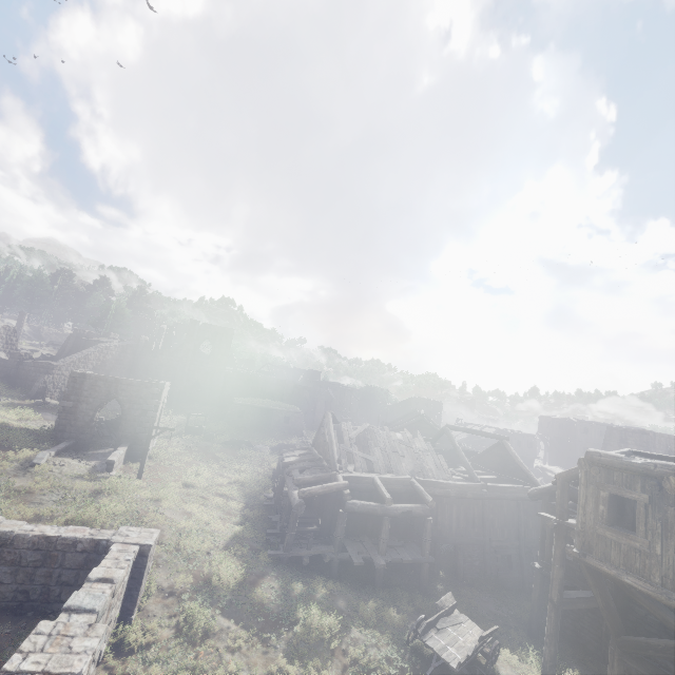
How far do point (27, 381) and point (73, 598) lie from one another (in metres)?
36.4

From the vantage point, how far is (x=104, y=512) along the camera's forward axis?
1470 centimetres

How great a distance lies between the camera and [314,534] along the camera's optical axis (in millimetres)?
18328

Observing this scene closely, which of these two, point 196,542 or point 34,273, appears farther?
point 34,273

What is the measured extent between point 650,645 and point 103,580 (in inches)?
585

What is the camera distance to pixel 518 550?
20.3 m

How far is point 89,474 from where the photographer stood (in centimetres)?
1833

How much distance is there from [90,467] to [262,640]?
14885mm

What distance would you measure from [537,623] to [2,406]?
132 feet

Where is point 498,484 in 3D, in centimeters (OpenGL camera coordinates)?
(1004, -918, -2106)

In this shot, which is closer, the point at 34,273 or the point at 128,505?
the point at 128,505

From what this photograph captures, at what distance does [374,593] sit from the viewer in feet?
49.4

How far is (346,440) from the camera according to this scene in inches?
870

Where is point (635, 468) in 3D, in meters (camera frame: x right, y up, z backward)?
(8.34, -3.67, -9.45)

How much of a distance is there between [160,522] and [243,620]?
20.2 feet

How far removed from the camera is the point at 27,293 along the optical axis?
228 feet

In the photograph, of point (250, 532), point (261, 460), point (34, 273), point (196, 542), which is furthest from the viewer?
point (34, 273)

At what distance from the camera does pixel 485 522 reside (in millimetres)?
20016

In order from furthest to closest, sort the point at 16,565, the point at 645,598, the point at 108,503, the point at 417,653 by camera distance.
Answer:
the point at 108,503, the point at 417,653, the point at 16,565, the point at 645,598

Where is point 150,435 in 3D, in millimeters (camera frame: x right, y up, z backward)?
(-11822, -6161, -21312)

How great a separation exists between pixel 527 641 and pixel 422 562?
5095mm

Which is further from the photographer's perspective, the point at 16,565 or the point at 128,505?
the point at 128,505

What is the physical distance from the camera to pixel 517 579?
19.8 meters
